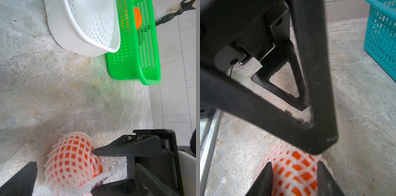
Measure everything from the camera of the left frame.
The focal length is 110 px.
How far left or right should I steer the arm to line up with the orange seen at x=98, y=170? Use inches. Looks like 0.6 in right.
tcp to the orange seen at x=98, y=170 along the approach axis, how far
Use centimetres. 2.7 cm more.
